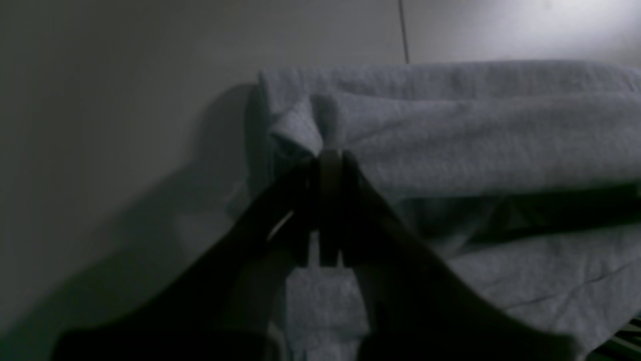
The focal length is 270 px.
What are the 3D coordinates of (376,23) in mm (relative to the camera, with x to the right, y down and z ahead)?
(28, -90, 152)

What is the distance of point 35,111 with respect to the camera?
0.388 feet

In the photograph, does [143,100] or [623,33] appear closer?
[143,100]

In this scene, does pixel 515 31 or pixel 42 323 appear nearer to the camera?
pixel 42 323

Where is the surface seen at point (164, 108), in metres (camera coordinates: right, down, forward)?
(-0.078, -0.036, 0.130)

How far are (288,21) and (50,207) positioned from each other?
0.472ft

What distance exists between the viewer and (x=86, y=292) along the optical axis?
0.13 m

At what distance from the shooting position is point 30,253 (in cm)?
12.0

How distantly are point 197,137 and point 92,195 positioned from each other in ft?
0.18

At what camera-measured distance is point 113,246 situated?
12.8cm

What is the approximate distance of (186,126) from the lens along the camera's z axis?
133 millimetres

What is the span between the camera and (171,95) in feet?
0.43

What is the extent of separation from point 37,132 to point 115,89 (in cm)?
3.8

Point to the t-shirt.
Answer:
(476, 135)

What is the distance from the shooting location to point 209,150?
0.14 meters

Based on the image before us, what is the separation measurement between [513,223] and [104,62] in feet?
0.80

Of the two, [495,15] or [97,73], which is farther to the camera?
[495,15]

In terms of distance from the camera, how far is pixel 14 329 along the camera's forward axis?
120 mm
